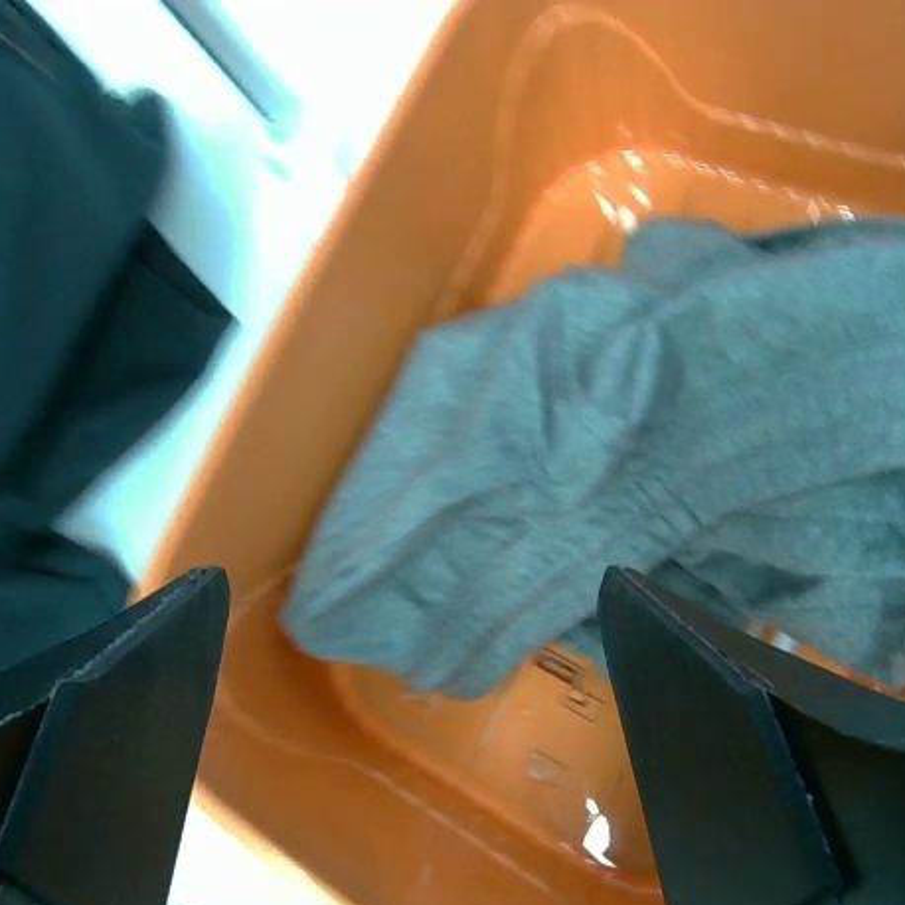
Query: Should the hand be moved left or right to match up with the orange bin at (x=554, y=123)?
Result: right
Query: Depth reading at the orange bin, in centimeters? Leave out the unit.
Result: 38.9
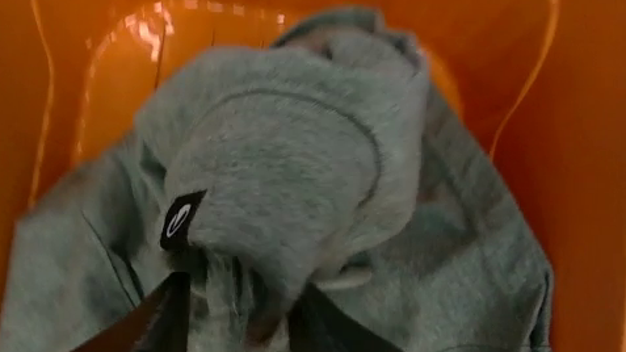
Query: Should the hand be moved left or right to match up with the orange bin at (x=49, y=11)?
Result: left
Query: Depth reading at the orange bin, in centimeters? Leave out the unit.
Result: 26.7
